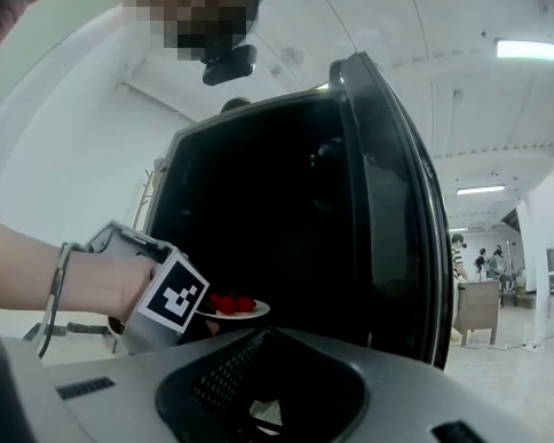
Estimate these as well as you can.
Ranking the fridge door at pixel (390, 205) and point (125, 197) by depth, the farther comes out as point (125, 197).
